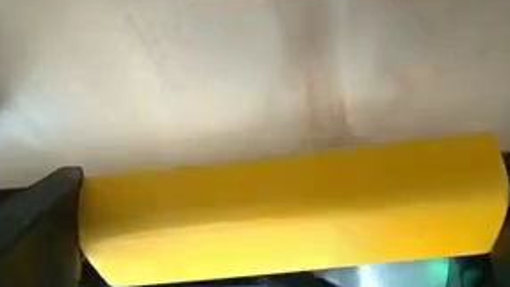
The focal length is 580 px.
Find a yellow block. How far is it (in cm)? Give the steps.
Position in the image: (293, 209)
Opposite edges: (289, 158), (300, 269)
Apparent size = sqrt((300 - 289)**2 + (269 - 158)**2) = 112 px
Physical size ~ 2.1 cm
Distance from the camera = focal length * physical size / apparent size = 580 * 2.1 / 112 = 10.9 cm
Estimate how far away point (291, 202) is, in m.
0.10
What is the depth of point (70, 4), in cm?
14.1
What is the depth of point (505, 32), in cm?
13.9
